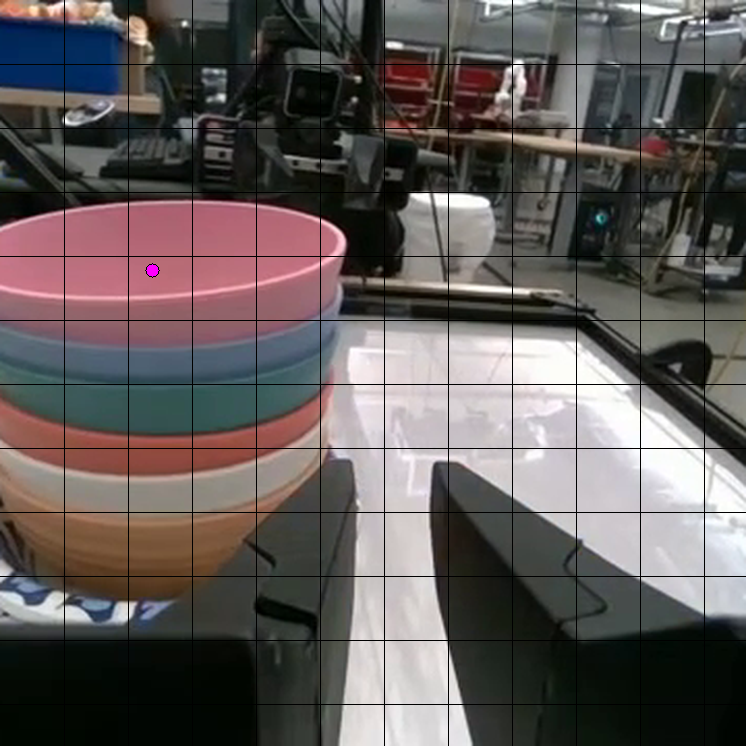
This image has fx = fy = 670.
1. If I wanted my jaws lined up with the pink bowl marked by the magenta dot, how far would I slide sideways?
Left 100 mm.
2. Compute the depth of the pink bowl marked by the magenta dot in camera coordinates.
339 mm.
